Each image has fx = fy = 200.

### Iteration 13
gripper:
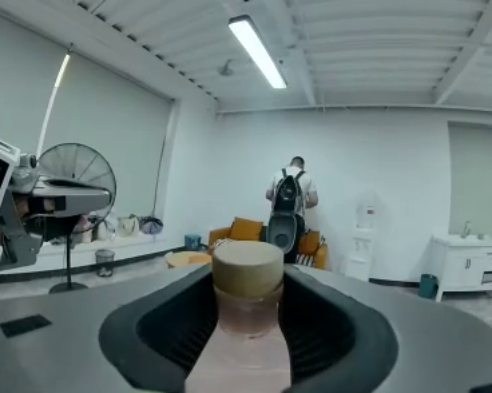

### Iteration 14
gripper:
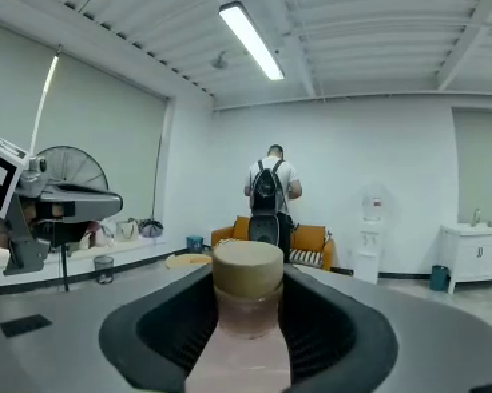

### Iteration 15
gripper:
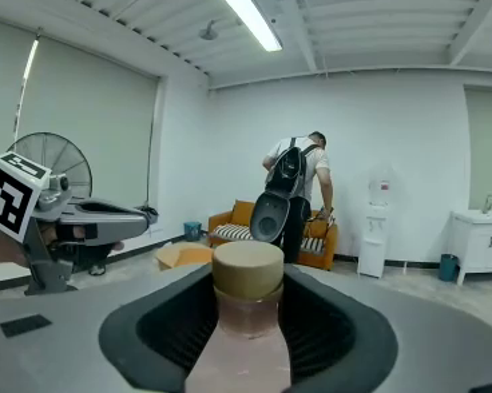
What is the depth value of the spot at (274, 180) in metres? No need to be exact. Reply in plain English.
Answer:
Its depth is about 1.9 meters.
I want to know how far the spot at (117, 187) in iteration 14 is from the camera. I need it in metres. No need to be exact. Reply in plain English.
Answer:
Roughly 2.6 meters.
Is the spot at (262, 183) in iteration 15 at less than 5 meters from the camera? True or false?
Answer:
true
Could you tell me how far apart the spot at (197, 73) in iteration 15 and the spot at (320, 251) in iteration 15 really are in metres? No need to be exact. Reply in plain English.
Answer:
Straight line: 3.4 meters.
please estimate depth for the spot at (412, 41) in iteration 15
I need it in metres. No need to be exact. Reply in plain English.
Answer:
It's 1.7 meters away.
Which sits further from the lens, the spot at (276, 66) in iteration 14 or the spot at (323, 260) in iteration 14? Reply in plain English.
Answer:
I'd go with the spot at (323, 260) in iteration 14.
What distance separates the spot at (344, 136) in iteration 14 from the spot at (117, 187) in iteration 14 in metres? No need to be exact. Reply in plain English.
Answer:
Roughly 3.5 meters in a straight line.
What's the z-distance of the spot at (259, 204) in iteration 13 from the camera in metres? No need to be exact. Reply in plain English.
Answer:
The depth is 3.6 meters.
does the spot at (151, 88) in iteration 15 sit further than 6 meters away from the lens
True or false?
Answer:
false
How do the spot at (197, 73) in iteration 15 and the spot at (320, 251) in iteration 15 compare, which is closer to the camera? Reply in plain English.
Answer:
The spot at (320, 251) in iteration 15, it seems.
